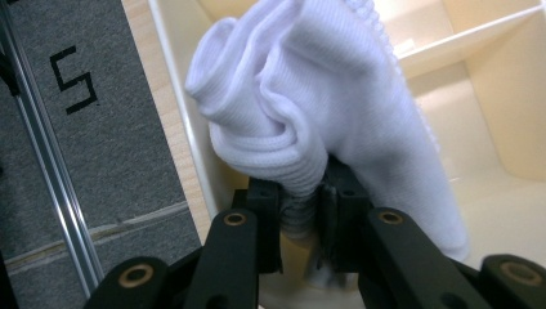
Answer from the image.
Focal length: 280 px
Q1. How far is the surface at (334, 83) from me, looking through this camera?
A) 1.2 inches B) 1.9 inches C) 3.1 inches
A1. C) 3.1 inches

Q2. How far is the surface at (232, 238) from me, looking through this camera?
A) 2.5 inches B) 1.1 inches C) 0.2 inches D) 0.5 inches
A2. A) 2.5 inches

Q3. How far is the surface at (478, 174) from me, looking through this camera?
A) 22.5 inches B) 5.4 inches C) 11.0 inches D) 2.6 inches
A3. B) 5.4 inches

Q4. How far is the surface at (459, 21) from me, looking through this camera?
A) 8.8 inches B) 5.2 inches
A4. B) 5.2 inches

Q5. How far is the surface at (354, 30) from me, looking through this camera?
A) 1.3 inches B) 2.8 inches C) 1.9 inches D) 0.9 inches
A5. B) 2.8 inches

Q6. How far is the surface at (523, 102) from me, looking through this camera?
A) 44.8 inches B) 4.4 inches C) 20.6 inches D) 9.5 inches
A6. B) 4.4 inches

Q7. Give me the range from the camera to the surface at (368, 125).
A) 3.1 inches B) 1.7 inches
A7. A) 3.1 inches

